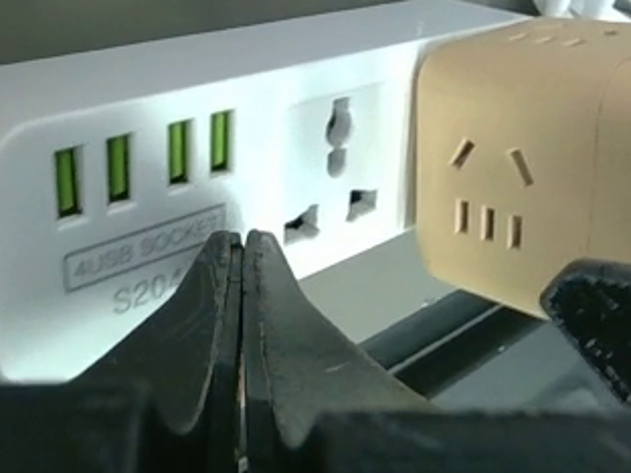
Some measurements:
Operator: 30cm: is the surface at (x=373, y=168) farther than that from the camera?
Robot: No.
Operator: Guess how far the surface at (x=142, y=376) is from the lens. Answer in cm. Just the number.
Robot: 8.2
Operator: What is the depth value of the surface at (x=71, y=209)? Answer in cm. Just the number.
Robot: 12.7
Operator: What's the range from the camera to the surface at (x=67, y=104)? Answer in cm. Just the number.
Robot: 12.2
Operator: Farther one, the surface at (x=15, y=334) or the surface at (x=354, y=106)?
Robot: surface at (x=354, y=106)
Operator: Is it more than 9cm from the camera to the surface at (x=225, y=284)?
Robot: Yes.
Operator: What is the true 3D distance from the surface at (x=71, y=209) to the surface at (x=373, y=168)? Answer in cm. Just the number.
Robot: 7.5
